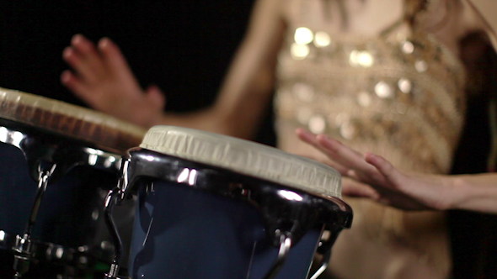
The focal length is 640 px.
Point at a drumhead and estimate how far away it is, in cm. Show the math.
Position in the image: (244, 158)
Edge pixels: (146, 133), (340, 183)
Apparent size = √((340 − 146)² + (183 − 133)²) = 200 px
Real size ≈ 18.0 cm
Depth = focal length × real size / apparent size = 640 × 18.0 / 200 = 57.6 cm
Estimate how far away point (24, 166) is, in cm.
65.9
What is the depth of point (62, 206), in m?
0.678
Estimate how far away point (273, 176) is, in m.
0.568
